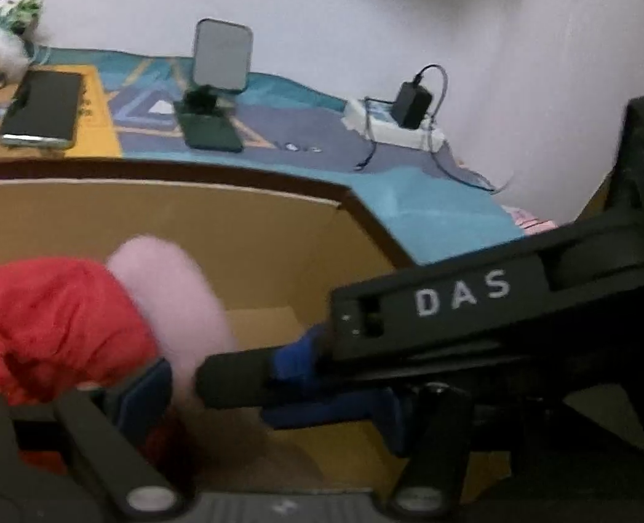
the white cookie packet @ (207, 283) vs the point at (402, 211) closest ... White cookie packet not visible
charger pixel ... (403, 117)
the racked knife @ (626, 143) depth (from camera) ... Can't see any racked knife
